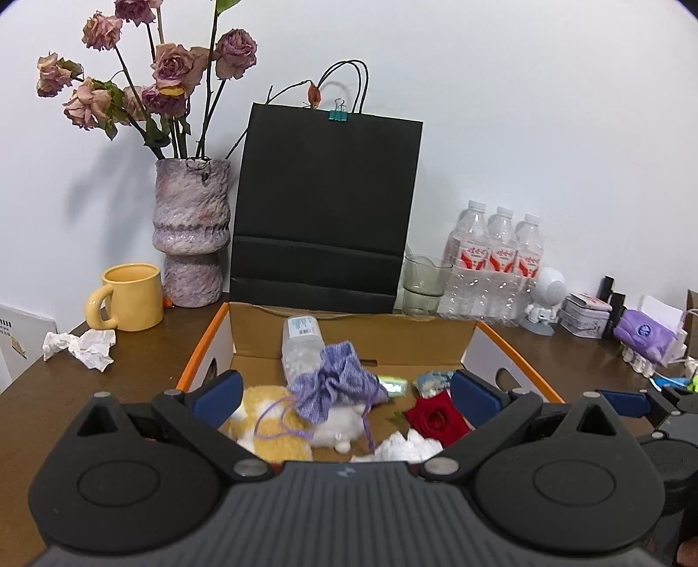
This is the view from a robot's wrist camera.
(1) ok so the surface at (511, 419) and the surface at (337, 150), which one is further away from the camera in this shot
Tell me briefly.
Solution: The surface at (337, 150) is deeper.
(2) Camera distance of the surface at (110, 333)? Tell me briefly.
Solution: The camera is 13.6 inches from the surface at (110, 333).
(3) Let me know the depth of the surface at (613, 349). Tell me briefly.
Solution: Depth: 21.3 inches.
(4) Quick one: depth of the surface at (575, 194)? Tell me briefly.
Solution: The depth is 21.9 inches.
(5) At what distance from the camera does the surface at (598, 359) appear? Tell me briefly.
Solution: About 19.3 inches from the camera.
